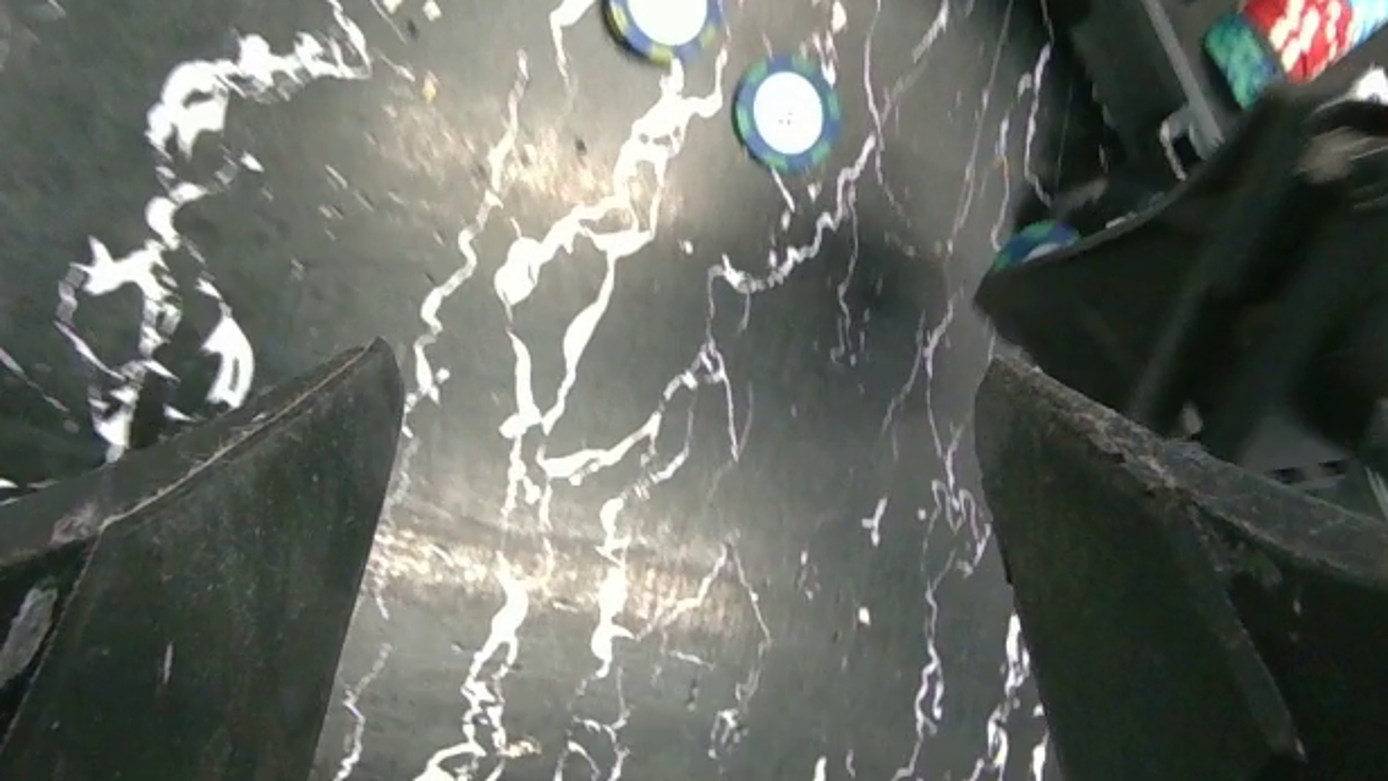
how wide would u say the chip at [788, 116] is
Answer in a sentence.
I'd say 41 millimetres.

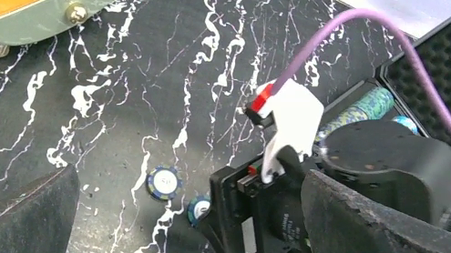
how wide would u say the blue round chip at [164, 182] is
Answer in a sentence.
I'd say 40 millimetres.

